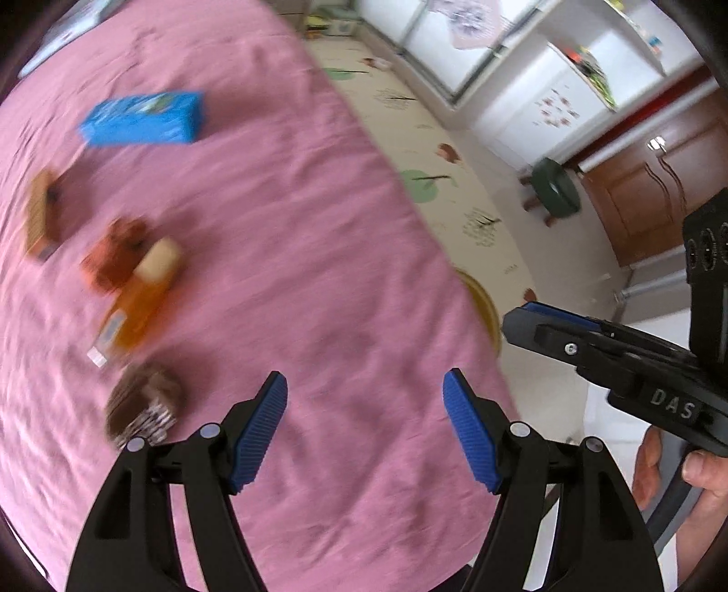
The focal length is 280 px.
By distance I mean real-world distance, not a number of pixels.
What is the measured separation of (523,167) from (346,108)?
141.7 cm

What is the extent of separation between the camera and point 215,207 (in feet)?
0.761

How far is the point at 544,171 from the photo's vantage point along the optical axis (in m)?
1.086

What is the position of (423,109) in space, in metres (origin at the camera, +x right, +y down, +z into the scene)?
(0.302, -0.999, 1.162)

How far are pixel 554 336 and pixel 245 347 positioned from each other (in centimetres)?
21.4

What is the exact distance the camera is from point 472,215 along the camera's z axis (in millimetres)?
1074

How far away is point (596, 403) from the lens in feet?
3.616

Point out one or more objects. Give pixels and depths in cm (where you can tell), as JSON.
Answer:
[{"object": "flat brown box", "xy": [42, 219]}, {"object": "brown wrapper", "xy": [144, 405], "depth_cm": 16.0}, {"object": "orange pack", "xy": [132, 310], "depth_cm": 16.8}]

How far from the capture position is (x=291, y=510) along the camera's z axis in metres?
0.188

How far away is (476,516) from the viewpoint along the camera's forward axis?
0.230 m

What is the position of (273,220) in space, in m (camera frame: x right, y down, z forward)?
(-0.087, -0.080, 0.249)

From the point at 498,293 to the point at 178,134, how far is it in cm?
110.7

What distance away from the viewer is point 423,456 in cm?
23.6

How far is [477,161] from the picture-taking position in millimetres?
1201

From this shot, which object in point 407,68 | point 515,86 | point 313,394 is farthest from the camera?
point 407,68

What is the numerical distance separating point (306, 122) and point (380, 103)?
3.490 ft

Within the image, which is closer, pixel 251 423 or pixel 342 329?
pixel 251 423

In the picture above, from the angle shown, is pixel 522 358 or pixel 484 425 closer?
pixel 484 425
